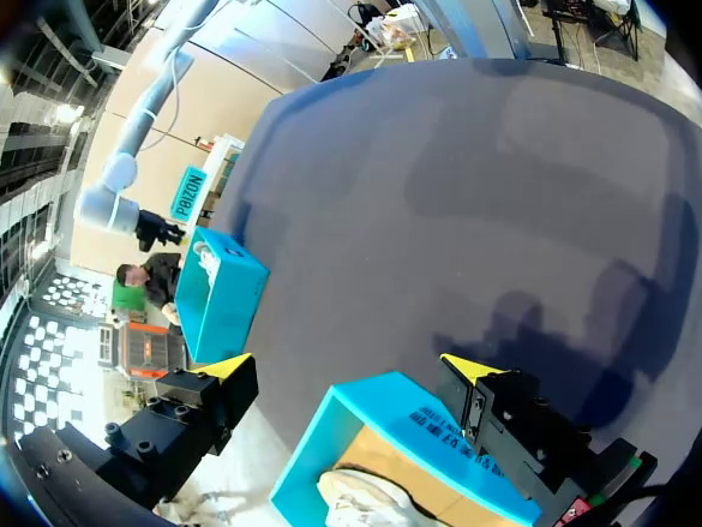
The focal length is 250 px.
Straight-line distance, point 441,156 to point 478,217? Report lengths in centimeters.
About 13.4 centimeters apart.

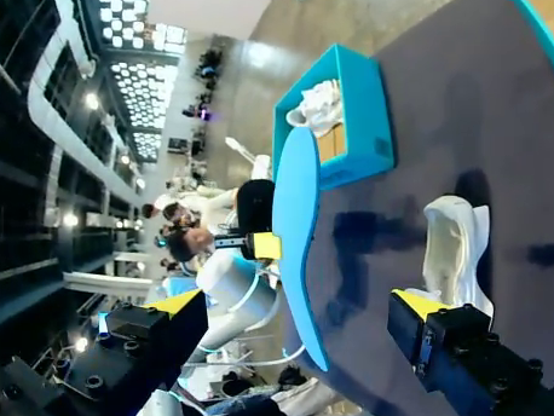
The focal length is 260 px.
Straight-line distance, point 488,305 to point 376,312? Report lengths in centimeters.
About 28.7 centimeters apart.

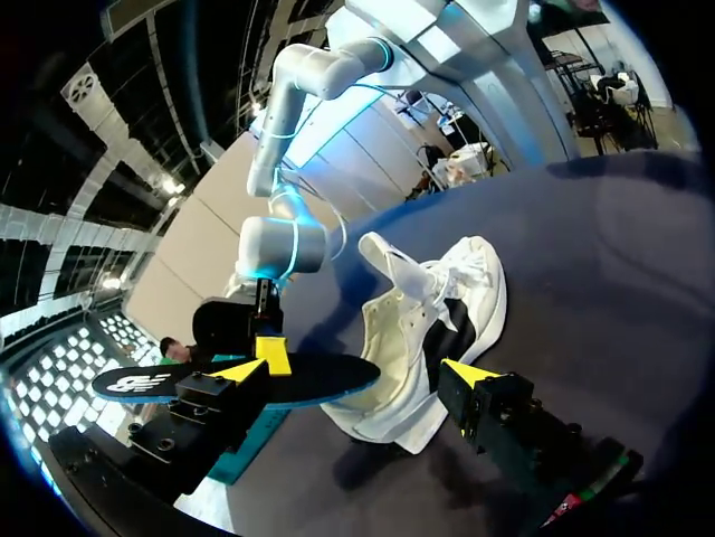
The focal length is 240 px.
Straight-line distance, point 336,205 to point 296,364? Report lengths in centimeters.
About 236.8 centimeters apart.

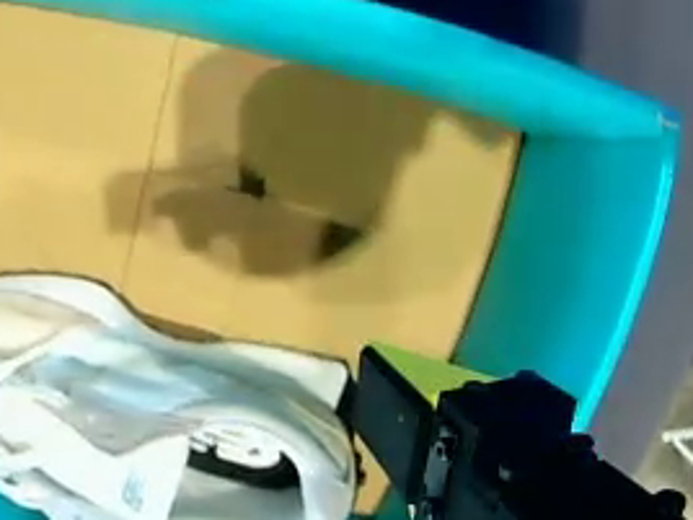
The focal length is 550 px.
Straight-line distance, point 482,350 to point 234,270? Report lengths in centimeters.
About 15.5 centimeters apart.

